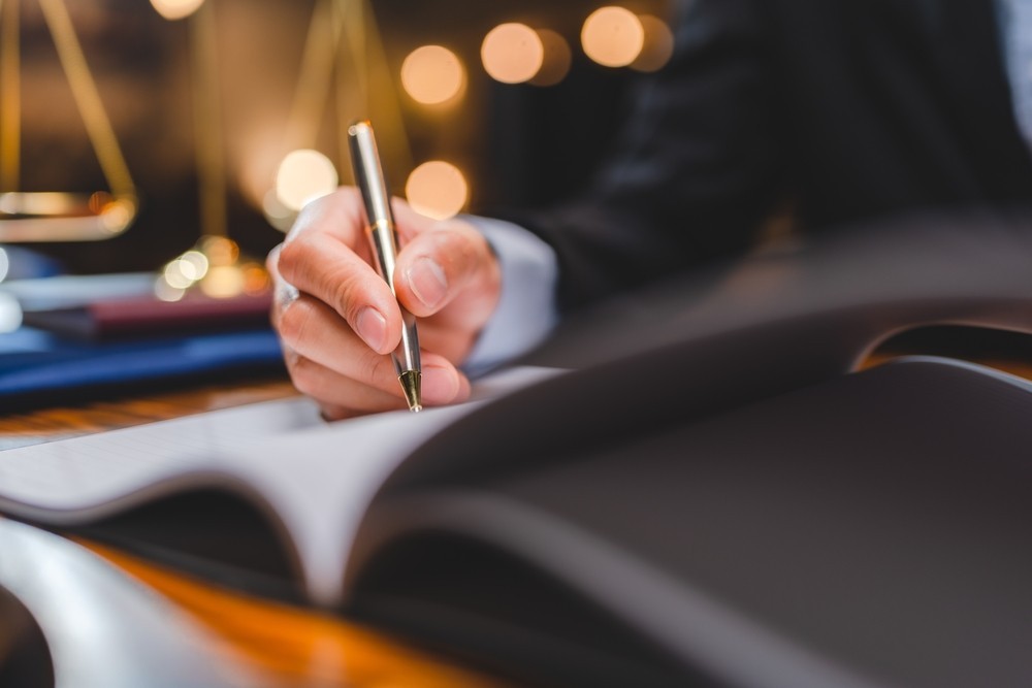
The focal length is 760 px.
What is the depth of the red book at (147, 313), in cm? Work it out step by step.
Endpoints: (24, 324), (271, 303)
Actual span ≈ 15.2 cm
Span in pixels = √((271 − 24)² + (324 − 303)²) = 248 px
Depth = focal length × actual span / span in pixels = 760 × 15.2 / 248 = 46.6 cm
